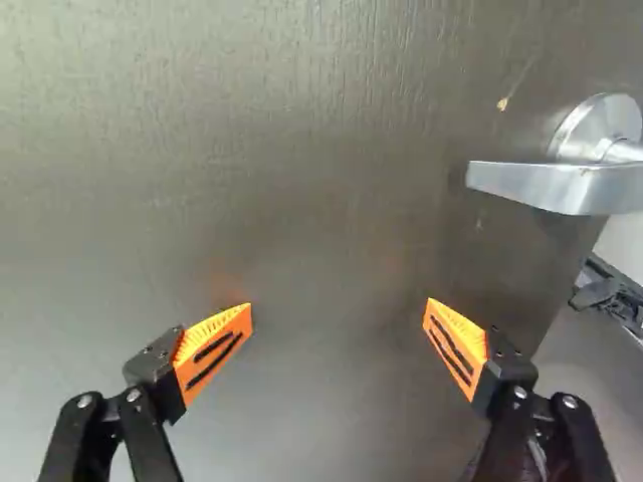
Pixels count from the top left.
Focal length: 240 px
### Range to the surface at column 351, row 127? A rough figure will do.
0.13 m

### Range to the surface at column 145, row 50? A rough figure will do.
0.10 m

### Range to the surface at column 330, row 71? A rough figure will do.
0.12 m

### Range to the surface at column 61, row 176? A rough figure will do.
0.12 m

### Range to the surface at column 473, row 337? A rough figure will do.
0.13 m

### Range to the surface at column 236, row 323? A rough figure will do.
0.17 m

